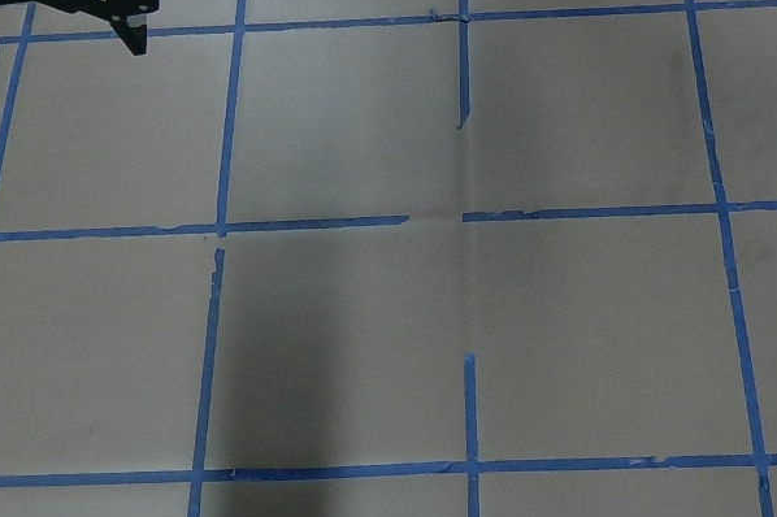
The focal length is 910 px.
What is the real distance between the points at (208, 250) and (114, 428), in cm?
18.5
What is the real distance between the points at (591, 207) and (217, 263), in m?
0.365
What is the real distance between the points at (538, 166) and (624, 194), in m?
0.089
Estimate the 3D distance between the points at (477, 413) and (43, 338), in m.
0.417
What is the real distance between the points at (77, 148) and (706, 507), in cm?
70.5
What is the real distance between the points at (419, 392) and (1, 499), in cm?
37.7
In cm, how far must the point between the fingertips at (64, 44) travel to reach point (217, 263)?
36.2
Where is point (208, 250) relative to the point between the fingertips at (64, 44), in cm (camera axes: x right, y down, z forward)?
-0.4, 13.0, 34.2
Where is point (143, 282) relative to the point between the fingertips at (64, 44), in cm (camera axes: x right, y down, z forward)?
-6.3, 16.1, 33.2
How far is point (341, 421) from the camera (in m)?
0.806
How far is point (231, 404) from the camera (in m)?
0.821
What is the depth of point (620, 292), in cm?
84.2
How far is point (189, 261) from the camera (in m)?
0.877
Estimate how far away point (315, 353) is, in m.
0.836
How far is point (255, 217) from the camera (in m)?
0.899
